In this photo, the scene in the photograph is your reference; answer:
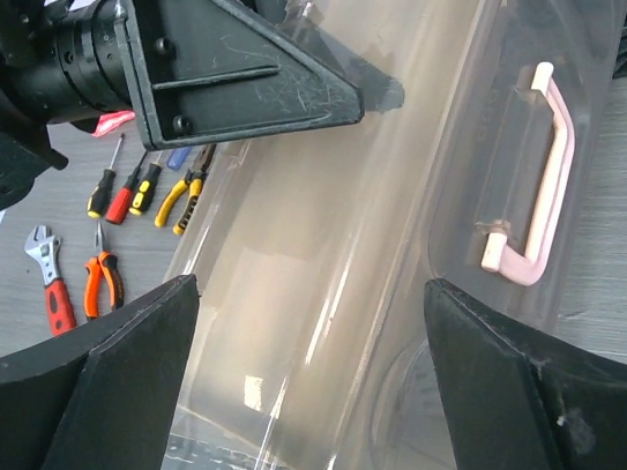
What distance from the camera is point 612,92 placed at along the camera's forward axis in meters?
0.475

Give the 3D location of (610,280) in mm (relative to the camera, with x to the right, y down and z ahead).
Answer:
(277, 42, 418)

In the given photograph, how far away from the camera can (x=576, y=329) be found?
1.361 feet

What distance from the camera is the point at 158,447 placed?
0.115m

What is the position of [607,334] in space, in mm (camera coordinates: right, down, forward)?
(265, 89, 404)

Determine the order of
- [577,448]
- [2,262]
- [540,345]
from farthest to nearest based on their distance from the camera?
[2,262] → [540,345] → [577,448]

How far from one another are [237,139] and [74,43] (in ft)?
0.355

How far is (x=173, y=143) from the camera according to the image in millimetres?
181

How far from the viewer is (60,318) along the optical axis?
657 mm

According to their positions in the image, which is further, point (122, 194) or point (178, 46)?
point (122, 194)

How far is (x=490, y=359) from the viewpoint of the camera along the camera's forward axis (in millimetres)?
92

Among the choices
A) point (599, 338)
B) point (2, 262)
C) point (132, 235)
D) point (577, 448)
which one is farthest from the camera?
point (2, 262)

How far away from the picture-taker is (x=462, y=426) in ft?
0.363

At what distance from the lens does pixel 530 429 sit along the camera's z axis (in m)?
0.075

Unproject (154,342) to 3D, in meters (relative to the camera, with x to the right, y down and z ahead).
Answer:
(-0.039, 0.026, 0.111)

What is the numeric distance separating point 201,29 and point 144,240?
0.542 m

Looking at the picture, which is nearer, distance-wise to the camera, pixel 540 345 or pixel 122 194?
pixel 540 345

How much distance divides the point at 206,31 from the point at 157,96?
3.1 cm

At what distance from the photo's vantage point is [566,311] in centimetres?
42.3

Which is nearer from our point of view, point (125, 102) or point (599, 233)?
point (125, 102)

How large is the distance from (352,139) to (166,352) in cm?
14.6

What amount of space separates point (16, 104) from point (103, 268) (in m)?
0.450

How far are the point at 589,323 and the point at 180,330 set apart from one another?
1.342 feet
